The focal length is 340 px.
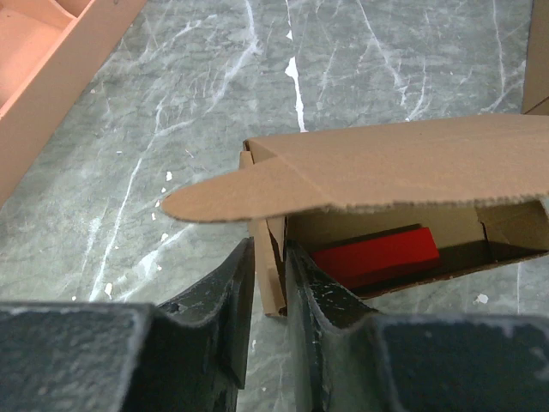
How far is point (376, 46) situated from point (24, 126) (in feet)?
0.925

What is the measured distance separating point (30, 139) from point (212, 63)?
0.465ft

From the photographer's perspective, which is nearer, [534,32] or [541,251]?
[541,251]

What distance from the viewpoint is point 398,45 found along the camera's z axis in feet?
1.005

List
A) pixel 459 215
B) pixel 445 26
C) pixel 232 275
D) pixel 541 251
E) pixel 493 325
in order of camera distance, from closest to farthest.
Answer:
pixel 493 325 → pixel 232 275 → pixel 541 251 → pixel 459 215 → pixel 445 26

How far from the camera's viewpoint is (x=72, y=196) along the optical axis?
22.1 cm

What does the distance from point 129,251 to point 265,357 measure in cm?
10.9

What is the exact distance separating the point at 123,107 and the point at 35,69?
5.7 cm

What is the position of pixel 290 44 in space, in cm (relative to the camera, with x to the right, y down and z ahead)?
(1.4, -14.2, 28.9)

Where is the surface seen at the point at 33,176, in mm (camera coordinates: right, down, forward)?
(-161, -21, 222)

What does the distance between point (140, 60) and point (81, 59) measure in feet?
0.144

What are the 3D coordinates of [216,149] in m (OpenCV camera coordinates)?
(-0.042, -0.043, 0.247)

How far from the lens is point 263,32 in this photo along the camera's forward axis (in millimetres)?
289

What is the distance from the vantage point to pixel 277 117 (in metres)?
0.263

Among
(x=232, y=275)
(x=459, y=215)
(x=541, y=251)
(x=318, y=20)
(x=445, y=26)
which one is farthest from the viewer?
(x=445, y=26)

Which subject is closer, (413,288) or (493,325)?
(493,325)

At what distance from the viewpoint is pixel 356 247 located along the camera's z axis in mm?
219

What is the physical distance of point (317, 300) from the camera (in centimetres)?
8.6

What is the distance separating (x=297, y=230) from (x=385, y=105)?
139 millimetres

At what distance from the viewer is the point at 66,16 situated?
216 mm

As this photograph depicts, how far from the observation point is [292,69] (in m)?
0.280

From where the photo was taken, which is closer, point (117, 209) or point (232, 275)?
point (232, 275)

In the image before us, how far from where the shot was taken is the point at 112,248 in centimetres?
21.4
